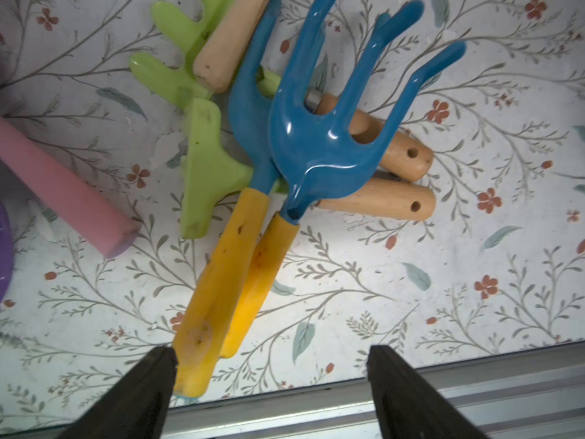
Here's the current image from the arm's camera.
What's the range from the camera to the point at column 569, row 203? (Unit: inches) 7.8 in
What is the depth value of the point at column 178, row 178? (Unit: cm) 16.7 cm
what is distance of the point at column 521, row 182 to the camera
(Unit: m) 0.192 m
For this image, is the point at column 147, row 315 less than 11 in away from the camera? yes
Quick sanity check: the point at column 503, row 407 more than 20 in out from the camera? no
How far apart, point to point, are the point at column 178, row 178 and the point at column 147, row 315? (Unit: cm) 9.7 cm
